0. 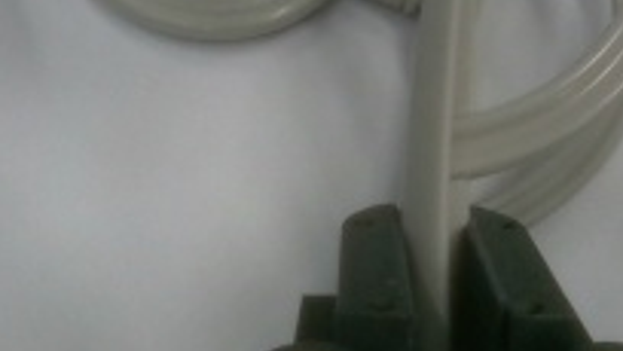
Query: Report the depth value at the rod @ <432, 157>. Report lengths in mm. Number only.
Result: 106
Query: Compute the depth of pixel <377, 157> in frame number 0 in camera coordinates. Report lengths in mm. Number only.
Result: 143
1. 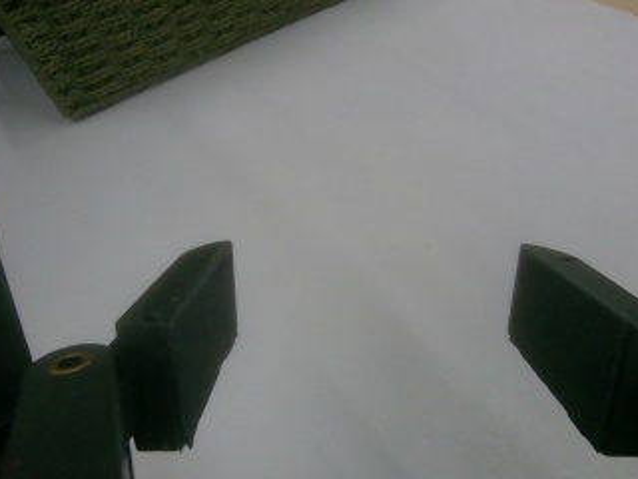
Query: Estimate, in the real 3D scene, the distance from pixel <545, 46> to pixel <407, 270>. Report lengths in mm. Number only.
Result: 248
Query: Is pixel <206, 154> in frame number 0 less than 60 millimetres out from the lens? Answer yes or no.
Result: no
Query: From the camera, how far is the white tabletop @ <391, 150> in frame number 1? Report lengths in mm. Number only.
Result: 284
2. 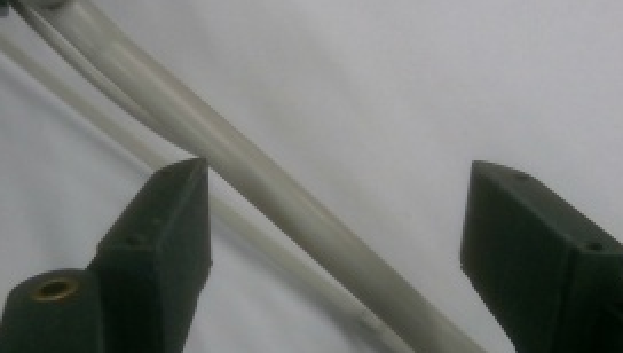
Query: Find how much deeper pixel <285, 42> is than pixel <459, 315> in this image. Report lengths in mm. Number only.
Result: 67
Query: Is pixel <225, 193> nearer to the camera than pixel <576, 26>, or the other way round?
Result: pixel <225, 193>
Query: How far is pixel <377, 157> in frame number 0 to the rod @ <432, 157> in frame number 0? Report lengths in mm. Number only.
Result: 38
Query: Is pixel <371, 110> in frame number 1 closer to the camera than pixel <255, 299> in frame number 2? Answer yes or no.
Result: no
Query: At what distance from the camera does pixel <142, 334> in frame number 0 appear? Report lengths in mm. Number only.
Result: 125
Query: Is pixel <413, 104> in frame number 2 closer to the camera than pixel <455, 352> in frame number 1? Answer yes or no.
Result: no
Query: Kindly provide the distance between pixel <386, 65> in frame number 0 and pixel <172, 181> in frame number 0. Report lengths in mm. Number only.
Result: 54
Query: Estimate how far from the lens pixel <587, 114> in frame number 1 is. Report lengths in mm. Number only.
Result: 287
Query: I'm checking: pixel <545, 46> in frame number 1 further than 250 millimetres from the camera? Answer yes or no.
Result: yes
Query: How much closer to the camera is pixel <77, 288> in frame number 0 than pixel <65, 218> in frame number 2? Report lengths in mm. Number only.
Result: 91
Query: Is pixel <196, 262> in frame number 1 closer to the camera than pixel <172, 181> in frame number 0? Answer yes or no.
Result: yes
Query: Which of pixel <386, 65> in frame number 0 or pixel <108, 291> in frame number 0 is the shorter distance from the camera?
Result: pixel <108, 291> in frame number 0
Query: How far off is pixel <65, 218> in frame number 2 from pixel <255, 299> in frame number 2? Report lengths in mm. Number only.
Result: 92
